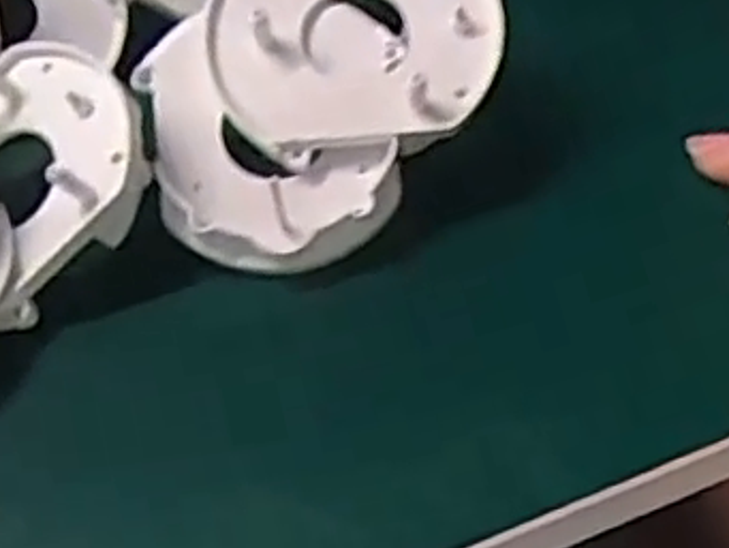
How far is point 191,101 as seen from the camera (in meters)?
0.287

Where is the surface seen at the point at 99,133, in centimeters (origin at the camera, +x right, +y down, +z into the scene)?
(-6.1, -3.2, 27.6)

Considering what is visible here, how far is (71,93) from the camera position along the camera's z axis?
282 mm

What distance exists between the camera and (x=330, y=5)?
0.296 metres

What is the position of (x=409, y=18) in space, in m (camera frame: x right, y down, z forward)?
(0.011, -0.062, 0.295)

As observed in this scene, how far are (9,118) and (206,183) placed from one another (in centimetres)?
5.0

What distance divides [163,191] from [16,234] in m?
0.035

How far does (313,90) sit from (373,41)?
0.068ft

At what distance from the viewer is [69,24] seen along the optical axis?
1.101 feet

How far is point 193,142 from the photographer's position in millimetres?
287

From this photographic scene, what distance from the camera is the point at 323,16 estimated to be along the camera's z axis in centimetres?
29.5

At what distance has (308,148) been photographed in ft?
0.926

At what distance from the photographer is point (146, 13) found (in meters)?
0.344

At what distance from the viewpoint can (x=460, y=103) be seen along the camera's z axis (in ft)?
0.938

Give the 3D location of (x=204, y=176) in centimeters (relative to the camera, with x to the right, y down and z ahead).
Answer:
(-3.8, -2.3, 28.5)

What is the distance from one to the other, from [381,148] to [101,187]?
6.6 cm
